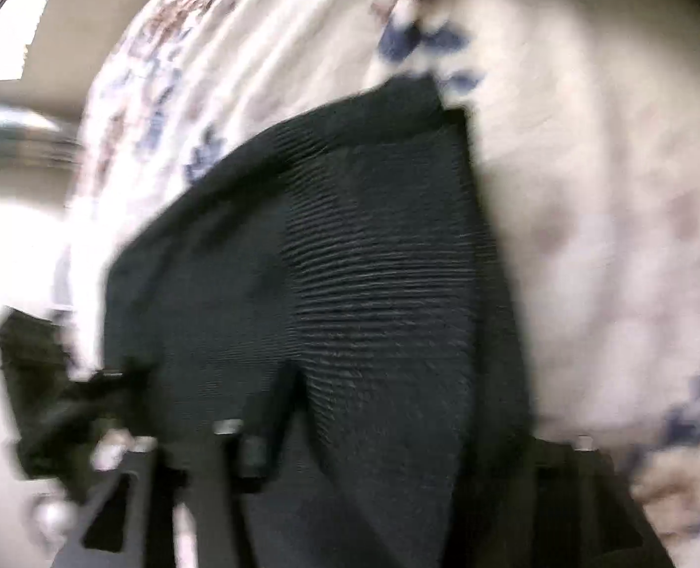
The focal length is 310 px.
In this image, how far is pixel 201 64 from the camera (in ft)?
0.771

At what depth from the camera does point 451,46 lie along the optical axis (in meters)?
0.125

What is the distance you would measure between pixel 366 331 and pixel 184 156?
0.842ft

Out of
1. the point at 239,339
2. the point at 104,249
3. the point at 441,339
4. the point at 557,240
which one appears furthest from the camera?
the point at 104,249

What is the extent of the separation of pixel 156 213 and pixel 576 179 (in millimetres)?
346

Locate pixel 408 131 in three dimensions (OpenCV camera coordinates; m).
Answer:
(0.020, -0.055, 0.098)

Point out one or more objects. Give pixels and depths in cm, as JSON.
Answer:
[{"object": "garment", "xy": [365, 275], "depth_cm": 9.9}]

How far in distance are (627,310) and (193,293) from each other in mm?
243

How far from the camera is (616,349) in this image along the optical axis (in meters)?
0.099

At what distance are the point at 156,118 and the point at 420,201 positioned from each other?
0.367 meters

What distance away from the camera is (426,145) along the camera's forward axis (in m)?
0.097

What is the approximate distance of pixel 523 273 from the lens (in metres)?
0.122

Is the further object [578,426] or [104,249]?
[104,249]

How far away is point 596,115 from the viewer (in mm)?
96

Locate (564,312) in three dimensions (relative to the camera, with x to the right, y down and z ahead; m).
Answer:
(0.097, 0.013, 0.113)

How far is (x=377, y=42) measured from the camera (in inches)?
5.66

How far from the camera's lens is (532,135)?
0.114 metres
